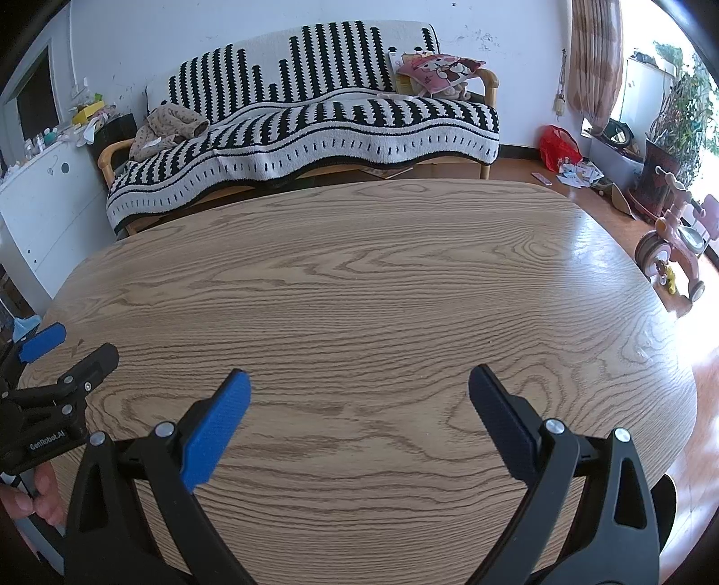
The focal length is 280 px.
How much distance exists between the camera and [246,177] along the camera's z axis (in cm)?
81.1

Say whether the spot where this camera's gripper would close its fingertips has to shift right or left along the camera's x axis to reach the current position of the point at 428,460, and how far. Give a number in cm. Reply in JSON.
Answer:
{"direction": "right", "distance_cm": 4.5}

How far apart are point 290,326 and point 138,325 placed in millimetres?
216

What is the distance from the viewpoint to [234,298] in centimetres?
28.0

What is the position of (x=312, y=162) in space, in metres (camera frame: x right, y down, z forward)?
(-0.164, -0.439, 0.829)

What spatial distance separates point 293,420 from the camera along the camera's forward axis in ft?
0.621

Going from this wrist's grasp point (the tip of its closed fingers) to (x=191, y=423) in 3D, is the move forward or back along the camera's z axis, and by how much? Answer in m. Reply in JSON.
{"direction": "back", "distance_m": 0.066}

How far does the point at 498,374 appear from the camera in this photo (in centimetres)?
20.0

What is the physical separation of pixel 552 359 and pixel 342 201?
0.341m

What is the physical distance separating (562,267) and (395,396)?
0.861ft

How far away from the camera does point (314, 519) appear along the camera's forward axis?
0.452 feet

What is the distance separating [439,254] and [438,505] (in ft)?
0.817

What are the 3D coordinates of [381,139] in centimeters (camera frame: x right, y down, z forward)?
(6.5, -51.0, 80.1)

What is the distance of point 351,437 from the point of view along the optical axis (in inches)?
7.04

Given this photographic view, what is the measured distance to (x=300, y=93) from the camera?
40.74 inches

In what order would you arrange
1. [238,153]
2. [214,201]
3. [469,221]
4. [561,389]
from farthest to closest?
[214,201]
[238,153]
[469,221]
[561,389]

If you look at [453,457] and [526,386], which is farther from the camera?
[526,386]

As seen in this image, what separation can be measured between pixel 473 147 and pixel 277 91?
0.942 meters

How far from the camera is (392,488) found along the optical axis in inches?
5.93

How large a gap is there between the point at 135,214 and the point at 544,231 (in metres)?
1.285

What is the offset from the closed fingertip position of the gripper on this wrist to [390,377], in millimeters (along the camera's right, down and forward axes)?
(22, 28, 80)

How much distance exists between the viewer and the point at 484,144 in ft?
2.773

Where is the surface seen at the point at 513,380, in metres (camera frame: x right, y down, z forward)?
(0.125, 0.070, 0.194)

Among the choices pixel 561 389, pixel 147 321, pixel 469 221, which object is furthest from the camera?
pixel 469 221

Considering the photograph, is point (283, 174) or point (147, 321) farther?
point (283, 174)

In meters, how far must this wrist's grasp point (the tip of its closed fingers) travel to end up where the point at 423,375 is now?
0.095

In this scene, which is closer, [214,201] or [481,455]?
[481,455]
